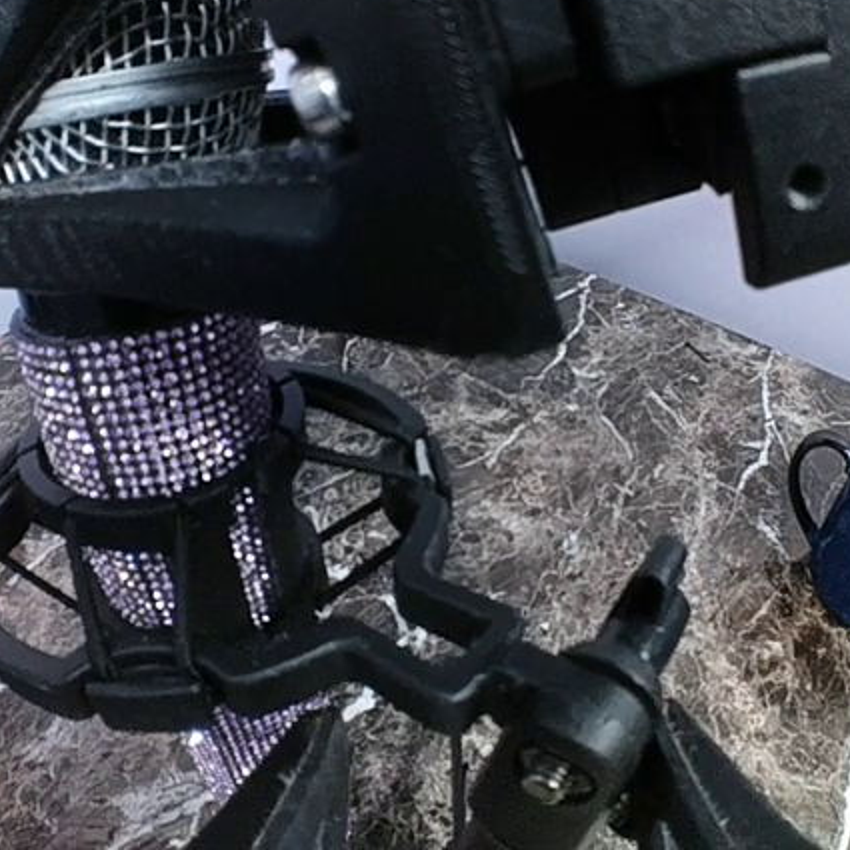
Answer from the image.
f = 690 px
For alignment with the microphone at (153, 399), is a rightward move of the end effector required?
No
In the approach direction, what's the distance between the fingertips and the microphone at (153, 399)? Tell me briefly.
Something like 21 mm.
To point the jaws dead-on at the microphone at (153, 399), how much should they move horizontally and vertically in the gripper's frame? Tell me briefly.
Go 50 mm to the left and 45 mm up.
